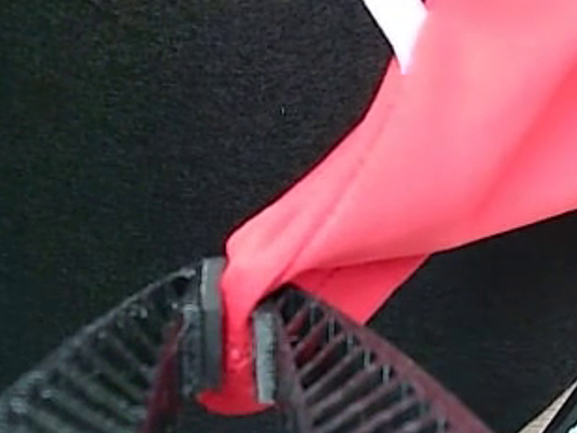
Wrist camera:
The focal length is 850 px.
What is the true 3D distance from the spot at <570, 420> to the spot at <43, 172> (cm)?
18.3 cm
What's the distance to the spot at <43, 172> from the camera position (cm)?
26.6 cm
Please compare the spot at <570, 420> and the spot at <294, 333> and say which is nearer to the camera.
The spot at <294, 333>
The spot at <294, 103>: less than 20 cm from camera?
No
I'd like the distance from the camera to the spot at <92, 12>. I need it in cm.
24.4 cm
